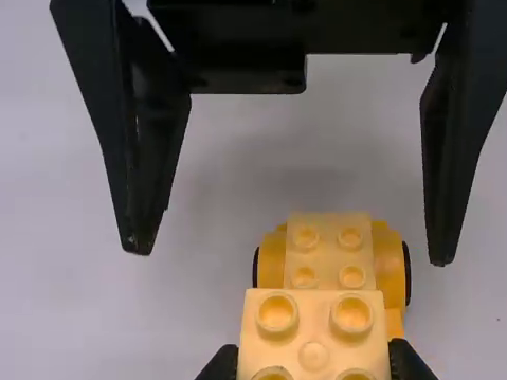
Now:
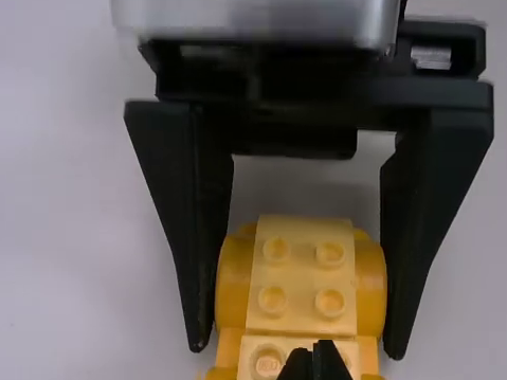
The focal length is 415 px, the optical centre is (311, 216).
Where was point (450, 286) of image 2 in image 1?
[496, 272]
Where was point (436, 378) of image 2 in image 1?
[489, 353]
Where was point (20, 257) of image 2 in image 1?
[127, 272]
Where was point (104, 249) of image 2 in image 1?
[191, 261]
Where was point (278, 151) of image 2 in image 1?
moved
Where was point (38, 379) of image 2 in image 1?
[151, 367]
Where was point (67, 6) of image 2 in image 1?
hidden
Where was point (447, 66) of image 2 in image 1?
moved
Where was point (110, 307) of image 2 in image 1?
[201, 308]
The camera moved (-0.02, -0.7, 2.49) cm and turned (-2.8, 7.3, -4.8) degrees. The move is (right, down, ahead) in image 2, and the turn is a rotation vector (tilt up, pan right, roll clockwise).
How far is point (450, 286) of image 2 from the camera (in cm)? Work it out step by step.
Match in image 1: (496, 272)
Lens distortion: small
With the camera's turn undone = (496, 272) rotated by (2.8, -7.3, 4.8) degrees = (431, 262)
Disparity in y = 262 - 286 = -24 px
Pixels from centre = 262 - 216 = 46 px
Depth = (focal length * move down - pixels from centre * move ahead) / disparity = (415 * (-0.7) - 46 * 2.49) / (-24) = (-290.5 - 114.54) / (-24) = -405.04 / (-24) = 16.9 cm
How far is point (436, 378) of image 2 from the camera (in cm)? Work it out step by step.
Match in image 1: (489, 353)
Lens distortion: small
With the camera's turn undone = (489, 353) rotated by (2.8, -7.3, 4.8) degrees = (417, 337)
Disparity in y = 337 - 378 = -41 px
Pixels from centre = 337 - 216 = 121 px
Depth = (focal length * move down - pixels from centre * move ahead) / disparity = (415 * (-0.7) - 121 * 2.49) / (-41) = (-290.5 - 301.29) / (-41) = -591.79 / (-41) = 14.4 cm
